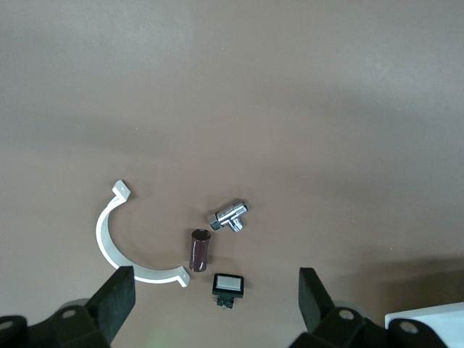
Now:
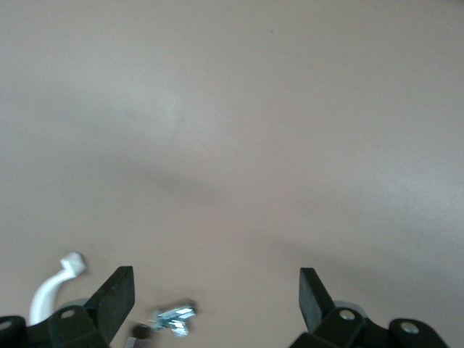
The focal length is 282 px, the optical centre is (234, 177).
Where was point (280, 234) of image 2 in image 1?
[318, 122]
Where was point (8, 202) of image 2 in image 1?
[32, 145]
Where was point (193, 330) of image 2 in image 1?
[247, 224]
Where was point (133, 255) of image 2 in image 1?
[178, 170]
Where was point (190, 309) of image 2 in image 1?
[242, 207]
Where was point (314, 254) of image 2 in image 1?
[351, 135]
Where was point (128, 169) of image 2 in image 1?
[153, 84]
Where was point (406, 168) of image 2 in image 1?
[442, 30]
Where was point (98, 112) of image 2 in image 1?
[102, 23]
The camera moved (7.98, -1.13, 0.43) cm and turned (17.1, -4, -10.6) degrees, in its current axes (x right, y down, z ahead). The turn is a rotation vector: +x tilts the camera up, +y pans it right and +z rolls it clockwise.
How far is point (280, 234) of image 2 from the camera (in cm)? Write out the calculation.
Same point in image 1: (318, 122)
Lens distortion: small
Corrected for the turn = (318, 122) rotated by (-17.1, 4, 10.6) degrees = (341, 225)
Parallax in x = 341 - 280 = 61 px
Pixels from centre = 341 - 234 = 107 px
Depth = (focal length * move right - pixels from centre * move ahead) / parallax = (282 * 7.98 - 107 * 0.43) / 61 = (2250.36 - 46.01) / 61 = 2204.35 / 61 = 36.1 cm
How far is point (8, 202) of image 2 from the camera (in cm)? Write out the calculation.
Same point in image 1: (32, 145)
Lens distortion: small
Corrected for the turn = (32, 145) rotated by (-17.1, 4, 10.6) degrees = (63, 196)
Parallax in x = 63 - 8 = 55 px
Pixels from centre = 63 - 234 = -171 px
Depth = (focal length * move right - pixels from centre * move ahead) / parallax = (282 * 7.98 - (-171) * 0.43) / 55 = (2250.36 - (-73.53)) / 55 = 2323.89 / 55 = 42.3 cm
